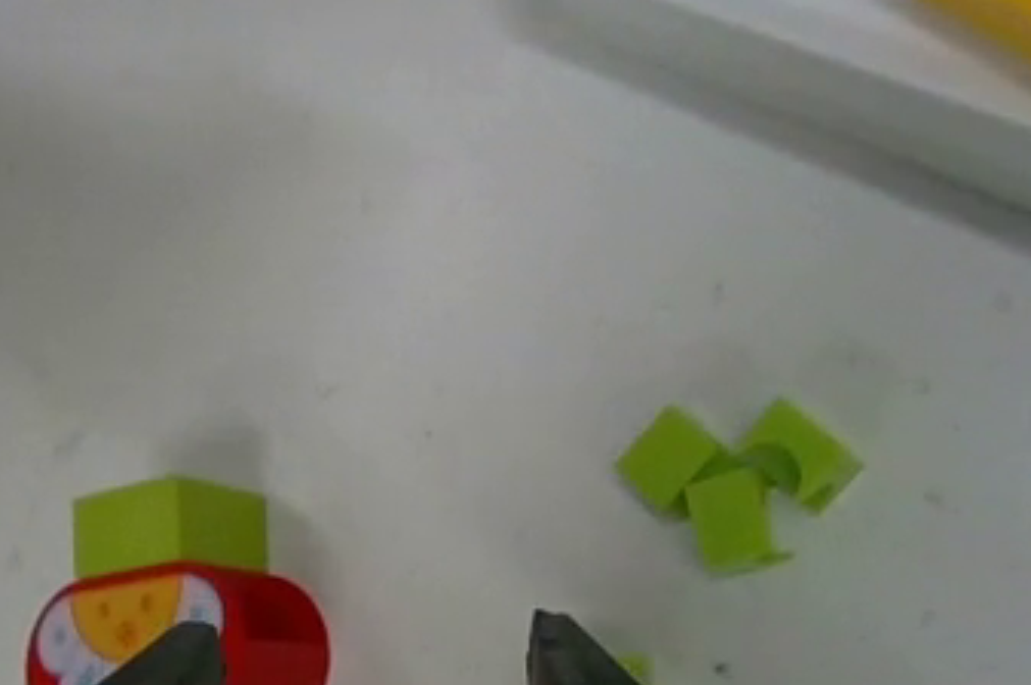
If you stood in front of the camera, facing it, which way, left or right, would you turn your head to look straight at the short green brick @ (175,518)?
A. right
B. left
A.
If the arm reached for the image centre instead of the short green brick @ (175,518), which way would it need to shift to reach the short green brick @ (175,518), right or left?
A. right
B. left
B.
